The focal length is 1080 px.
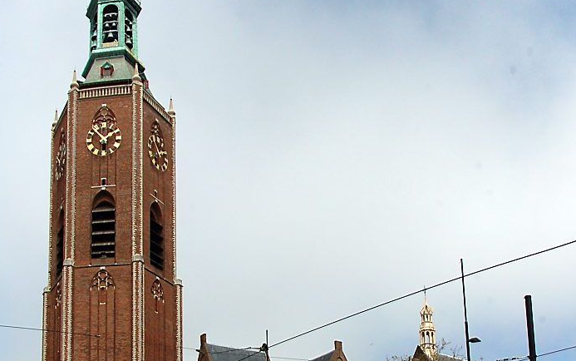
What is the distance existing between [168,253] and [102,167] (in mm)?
7633

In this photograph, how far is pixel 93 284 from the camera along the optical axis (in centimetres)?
7056

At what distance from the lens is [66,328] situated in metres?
69.5

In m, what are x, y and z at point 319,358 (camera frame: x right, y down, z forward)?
(2.22, 12.52, 75.60)

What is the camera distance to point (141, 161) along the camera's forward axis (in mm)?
73180

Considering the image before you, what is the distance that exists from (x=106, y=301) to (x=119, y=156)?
996 cm

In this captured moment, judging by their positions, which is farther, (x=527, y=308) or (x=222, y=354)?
(x=222, y=354)

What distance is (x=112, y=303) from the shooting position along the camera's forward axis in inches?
2759

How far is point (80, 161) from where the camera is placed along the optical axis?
73305 millimetres

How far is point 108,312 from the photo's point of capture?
229ft

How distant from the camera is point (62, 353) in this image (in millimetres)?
68842

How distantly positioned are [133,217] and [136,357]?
9263 mm

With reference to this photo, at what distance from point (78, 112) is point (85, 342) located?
632 inches

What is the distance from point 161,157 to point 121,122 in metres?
4.29

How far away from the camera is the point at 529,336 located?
32602mm

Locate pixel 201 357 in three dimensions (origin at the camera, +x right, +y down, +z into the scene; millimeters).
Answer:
(-5692, 11630, 70909)

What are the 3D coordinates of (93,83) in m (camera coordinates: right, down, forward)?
(-13.72, -6.83, 75.82)

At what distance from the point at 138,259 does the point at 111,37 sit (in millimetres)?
18695

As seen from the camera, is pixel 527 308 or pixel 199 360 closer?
pixel 527 308

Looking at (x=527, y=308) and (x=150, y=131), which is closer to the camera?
(x=527, y=308)

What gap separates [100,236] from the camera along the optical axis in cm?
7178
